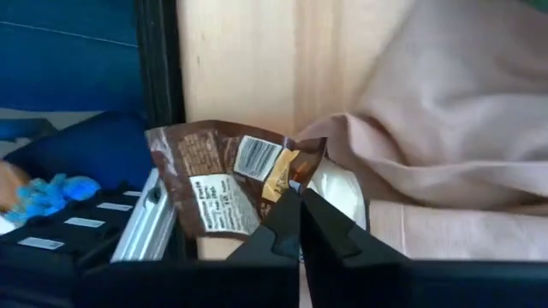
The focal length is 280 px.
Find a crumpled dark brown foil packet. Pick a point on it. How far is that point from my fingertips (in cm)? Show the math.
Where the fingertips would meet: pixel (301, 202), depth ≈ 10.9 cm
Crumpled dark brown foil packet: pixel (224, 181), depth ≈ 14.9 cm
Forward = object depth − fingertip depth = 14.9 − 10.9 = 4.0 cm
Right of the fingertips ≈ -3.7 cm
Down from the fingertips ≈ -0.4 cm
Straight-line distance = √(forward² + right² + down²) = √(4.0² + (-3.7)² + (-0.4)²) = 5.5 cm
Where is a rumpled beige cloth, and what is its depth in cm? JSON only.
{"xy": [445, 111], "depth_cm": 11.5}
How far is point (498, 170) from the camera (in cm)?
10.0
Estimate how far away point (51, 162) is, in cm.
49.5
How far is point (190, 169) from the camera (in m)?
0.15
